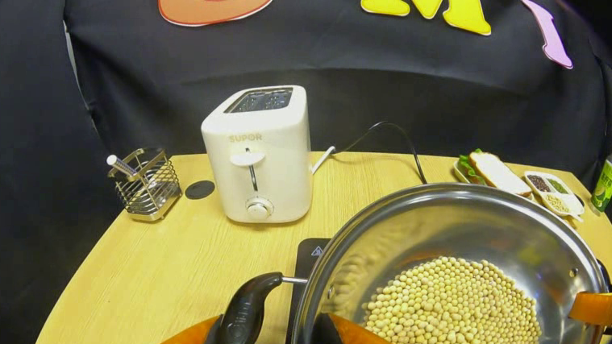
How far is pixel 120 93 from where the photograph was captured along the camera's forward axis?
478mm

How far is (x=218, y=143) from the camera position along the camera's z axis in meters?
0.262

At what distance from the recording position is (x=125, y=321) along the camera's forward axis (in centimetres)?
18.0

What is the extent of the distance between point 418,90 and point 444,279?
1.547 feet

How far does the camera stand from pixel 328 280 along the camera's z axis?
5.21 inches

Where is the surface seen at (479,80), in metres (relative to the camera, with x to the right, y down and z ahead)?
(0.413, -0.269, 0.478)

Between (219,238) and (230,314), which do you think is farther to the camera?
(219,238)

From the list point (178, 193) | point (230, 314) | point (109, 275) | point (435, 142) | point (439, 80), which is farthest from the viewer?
point (435, 142)

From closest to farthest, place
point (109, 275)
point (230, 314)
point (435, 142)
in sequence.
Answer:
point (230, 314)
point (109, 275)
point (435, 142)

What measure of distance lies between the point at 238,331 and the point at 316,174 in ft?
1.162

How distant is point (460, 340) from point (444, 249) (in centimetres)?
9.3

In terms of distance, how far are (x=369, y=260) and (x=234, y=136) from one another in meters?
0.185

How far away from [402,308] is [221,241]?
0.753ft

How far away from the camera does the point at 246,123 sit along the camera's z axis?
0.255m

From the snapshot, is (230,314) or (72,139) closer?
(230,314)

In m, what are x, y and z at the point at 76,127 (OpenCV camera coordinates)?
(-0.526, -0.151, 0.418)

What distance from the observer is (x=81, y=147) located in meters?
0.440

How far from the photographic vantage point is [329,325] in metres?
0.109

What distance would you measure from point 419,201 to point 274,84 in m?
0.427

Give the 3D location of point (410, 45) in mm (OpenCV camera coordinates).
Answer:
(226, -316, 459)

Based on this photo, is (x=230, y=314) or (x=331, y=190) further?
(x=331, y=190)

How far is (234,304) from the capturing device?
0.375 feet

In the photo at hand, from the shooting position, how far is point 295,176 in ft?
0.965
